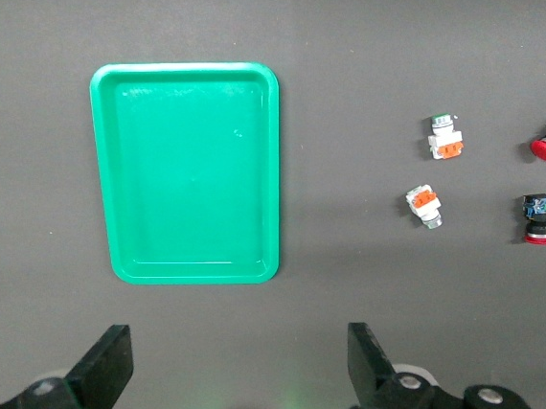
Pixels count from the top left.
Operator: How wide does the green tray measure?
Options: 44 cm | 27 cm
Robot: 27 cm
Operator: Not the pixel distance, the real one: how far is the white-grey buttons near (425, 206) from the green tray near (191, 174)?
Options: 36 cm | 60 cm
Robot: 36 cm
